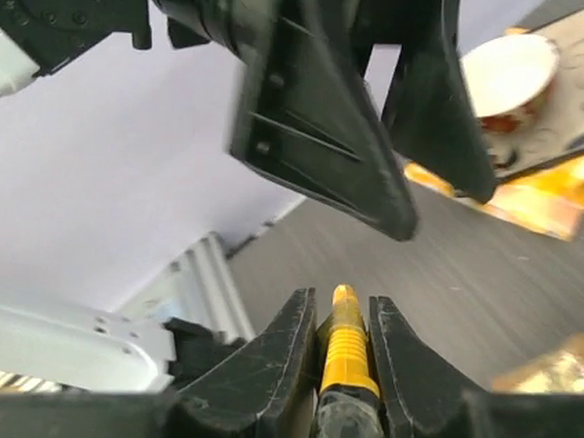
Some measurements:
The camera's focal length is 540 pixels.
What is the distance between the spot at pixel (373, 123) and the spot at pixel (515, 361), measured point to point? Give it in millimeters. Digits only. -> 334
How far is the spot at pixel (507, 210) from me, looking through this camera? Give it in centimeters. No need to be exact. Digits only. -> 52
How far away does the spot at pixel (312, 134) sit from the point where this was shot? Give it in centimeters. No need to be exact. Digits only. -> 22
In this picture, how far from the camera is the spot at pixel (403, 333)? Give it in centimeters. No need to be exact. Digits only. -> 11
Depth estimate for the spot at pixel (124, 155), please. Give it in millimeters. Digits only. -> 704
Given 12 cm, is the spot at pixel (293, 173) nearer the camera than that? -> No
